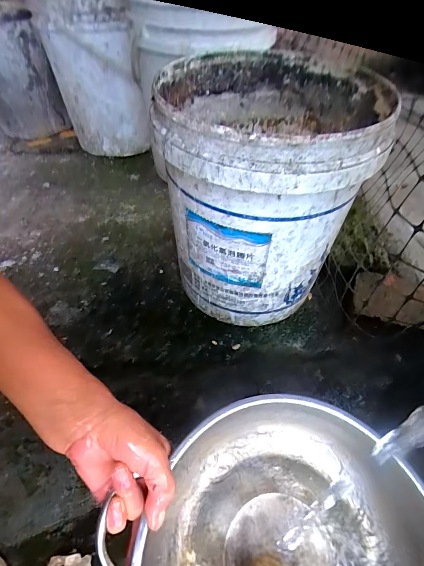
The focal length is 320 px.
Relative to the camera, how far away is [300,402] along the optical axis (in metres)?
0.330

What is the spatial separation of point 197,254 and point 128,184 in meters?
0.516

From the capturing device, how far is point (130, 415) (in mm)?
271

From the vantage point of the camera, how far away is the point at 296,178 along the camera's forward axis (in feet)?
1.018

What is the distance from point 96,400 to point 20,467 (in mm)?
218

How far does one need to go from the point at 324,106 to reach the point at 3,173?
90.0 centimetres

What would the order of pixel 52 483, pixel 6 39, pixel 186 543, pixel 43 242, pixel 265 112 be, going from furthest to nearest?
pixel 6 39 > pixel 43 242 > pixel 265 112 > pixel 52 483 > pixel 186 543

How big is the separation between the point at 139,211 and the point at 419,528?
0.744 m

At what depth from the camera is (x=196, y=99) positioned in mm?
494

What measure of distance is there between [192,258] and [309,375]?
242 millimetres

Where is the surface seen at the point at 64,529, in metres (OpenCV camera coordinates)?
(-0.176, 0.295, 0.378)

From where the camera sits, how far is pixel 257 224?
37.4cm

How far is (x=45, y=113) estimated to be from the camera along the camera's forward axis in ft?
3.487

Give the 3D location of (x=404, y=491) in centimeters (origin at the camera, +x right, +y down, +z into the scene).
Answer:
(20.0, 21.7, 33.0)

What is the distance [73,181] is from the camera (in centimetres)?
87.3

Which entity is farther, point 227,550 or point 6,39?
point 6,39

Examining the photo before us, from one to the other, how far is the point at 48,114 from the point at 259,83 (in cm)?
86.4

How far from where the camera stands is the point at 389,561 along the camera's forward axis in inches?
12.03

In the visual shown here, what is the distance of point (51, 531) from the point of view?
0.376 meters

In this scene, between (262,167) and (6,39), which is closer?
(262,167)

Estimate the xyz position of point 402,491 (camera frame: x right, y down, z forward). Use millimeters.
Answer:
(199, 218, 330)

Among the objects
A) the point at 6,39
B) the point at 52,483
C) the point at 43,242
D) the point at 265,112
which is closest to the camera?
the point at 52,483
